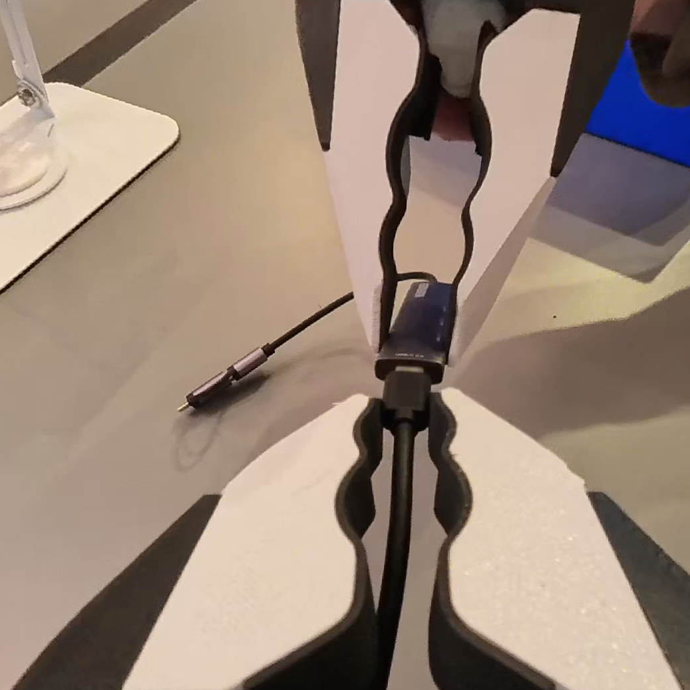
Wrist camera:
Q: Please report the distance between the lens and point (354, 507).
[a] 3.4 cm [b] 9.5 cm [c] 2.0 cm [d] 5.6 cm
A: b
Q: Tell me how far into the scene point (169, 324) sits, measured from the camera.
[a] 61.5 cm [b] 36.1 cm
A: b
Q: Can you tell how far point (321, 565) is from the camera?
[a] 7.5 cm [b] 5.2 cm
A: a
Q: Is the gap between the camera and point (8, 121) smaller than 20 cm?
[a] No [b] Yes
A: a
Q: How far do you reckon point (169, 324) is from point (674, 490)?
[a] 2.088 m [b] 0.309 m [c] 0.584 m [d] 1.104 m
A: b
